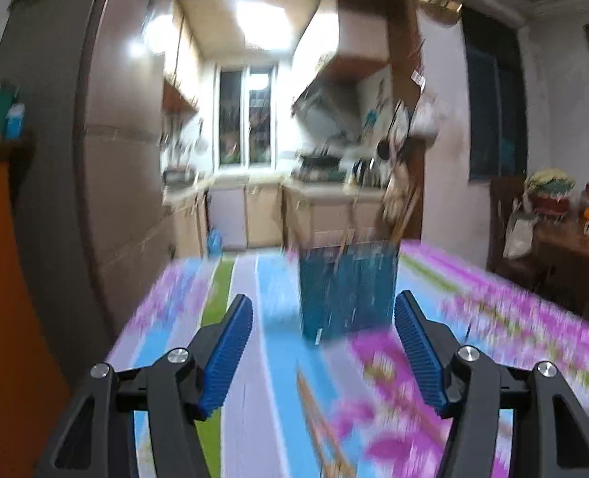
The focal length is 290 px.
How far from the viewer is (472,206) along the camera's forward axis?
152.4 centimetres

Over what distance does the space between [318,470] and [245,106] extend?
3629mm

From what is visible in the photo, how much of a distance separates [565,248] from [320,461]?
3.374 feet

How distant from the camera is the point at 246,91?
319.2 centimetres

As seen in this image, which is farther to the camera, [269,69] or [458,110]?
[269,69]

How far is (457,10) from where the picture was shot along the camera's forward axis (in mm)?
1133

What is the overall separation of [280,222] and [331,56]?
184.3 centimetres

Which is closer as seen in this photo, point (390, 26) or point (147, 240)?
point (147, 240)

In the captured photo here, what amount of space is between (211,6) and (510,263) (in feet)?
9.602

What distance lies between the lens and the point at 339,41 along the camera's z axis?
4.612 feet

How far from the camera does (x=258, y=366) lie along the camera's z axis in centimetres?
34.9

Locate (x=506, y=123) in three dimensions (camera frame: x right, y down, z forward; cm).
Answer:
(152.2, -84.6, 152.9)

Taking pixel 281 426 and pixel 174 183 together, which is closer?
pixel 281 426

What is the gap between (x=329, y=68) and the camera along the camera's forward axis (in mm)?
1716

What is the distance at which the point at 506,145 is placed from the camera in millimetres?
1573

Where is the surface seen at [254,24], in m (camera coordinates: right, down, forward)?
(-0.431, -1.980, 2.087)

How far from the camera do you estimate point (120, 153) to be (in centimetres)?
72.7

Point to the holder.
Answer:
(348,289)
